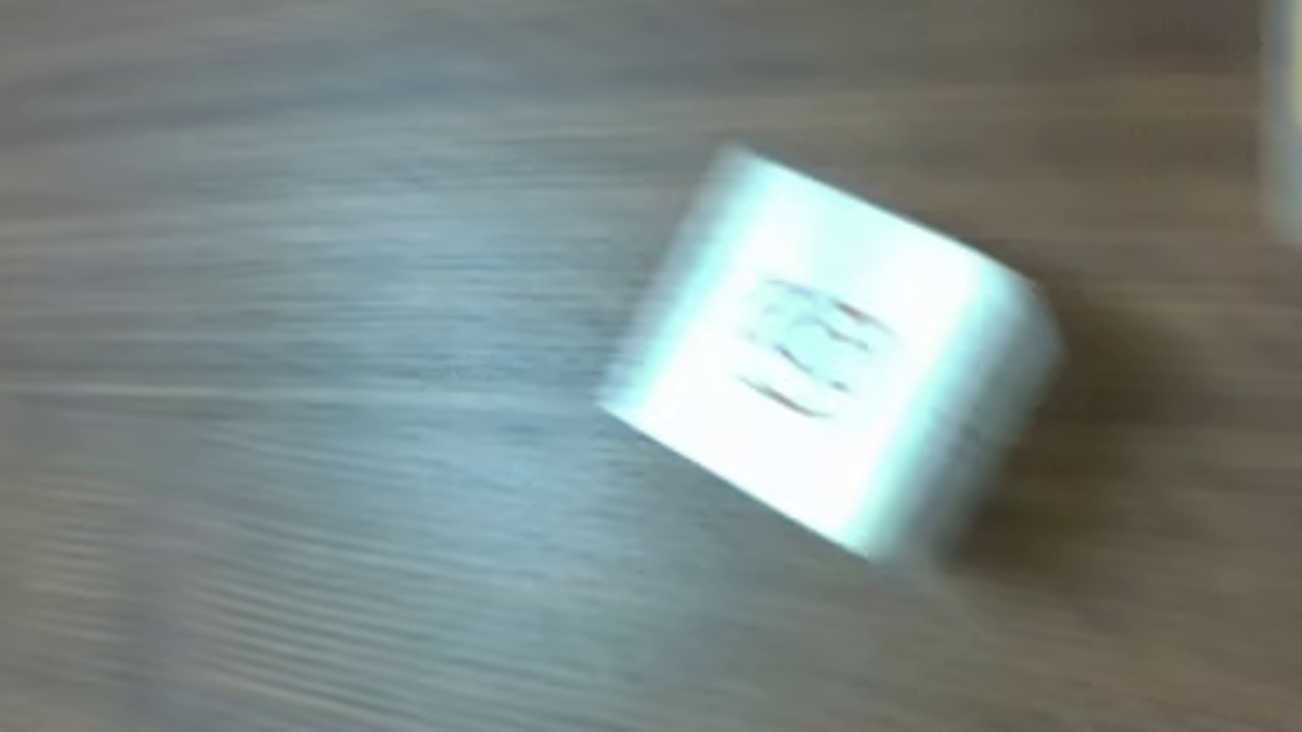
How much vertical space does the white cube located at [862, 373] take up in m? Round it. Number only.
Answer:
0.03
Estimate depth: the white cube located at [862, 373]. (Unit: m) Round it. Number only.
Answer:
0.11
